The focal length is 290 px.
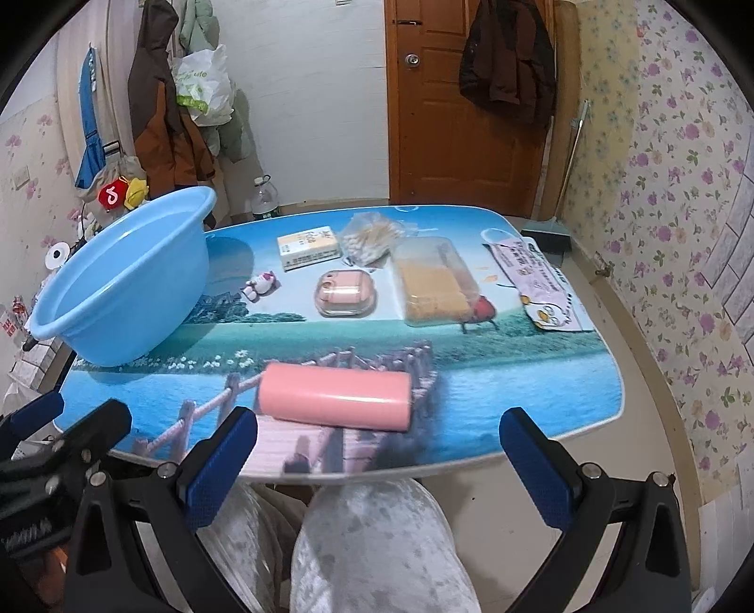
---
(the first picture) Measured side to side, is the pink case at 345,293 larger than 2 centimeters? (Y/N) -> Y
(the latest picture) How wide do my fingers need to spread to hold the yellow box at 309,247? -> roughly 6.1 centimeters
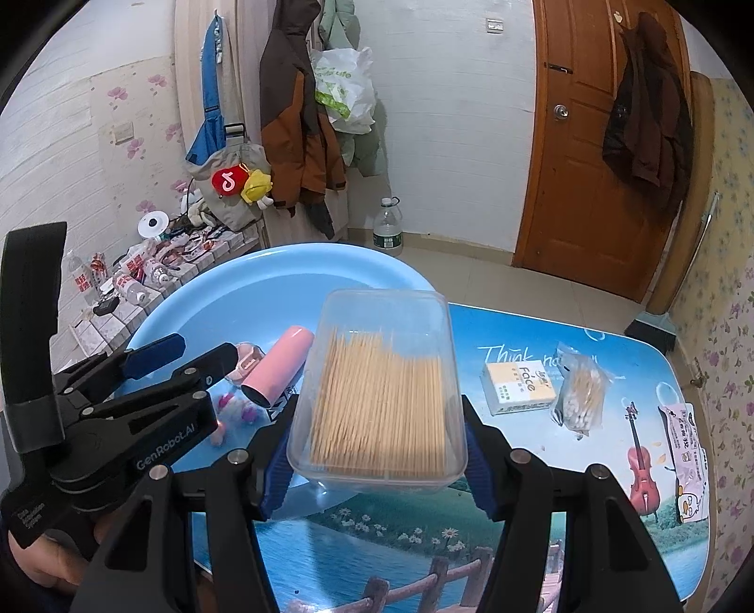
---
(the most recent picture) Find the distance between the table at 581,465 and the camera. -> roughly 18.1 centimeters
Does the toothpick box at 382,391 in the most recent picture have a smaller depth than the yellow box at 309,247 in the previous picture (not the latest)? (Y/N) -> Y
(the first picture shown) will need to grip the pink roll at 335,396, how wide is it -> roughly 3.5 centimeters
